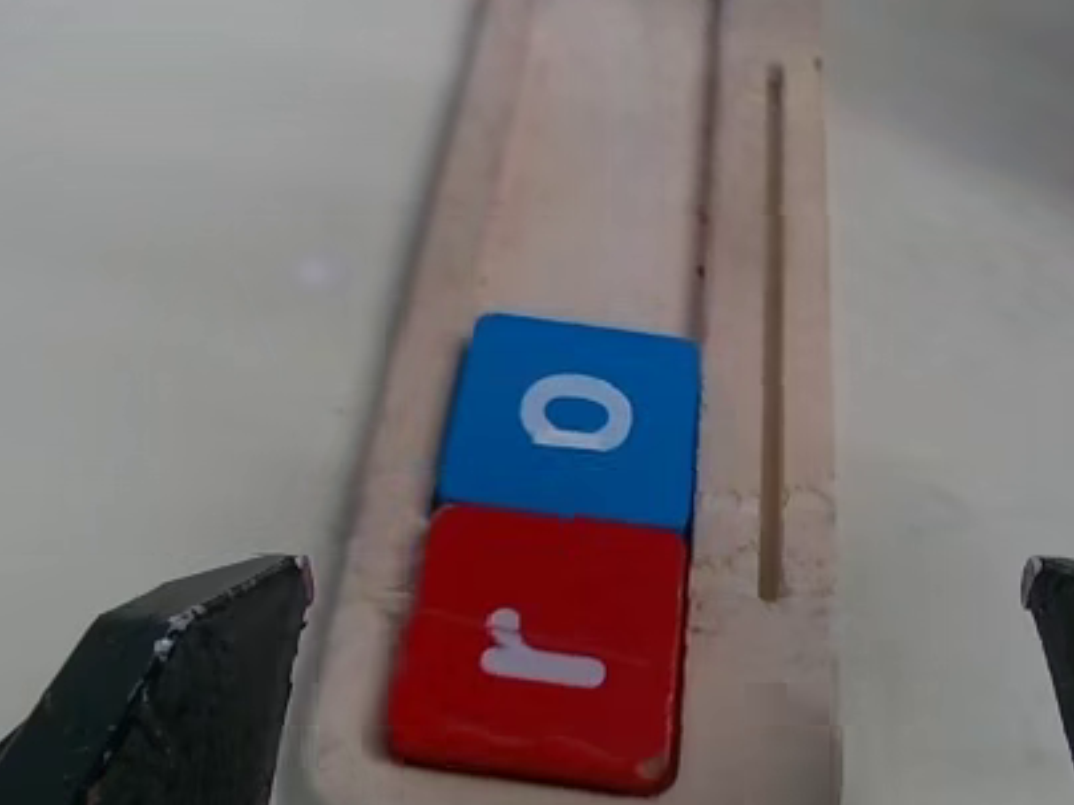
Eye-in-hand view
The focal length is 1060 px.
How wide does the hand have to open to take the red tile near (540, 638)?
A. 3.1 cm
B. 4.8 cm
A
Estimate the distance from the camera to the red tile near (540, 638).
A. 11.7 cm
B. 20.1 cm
A
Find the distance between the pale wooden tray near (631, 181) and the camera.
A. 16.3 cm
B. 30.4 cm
A
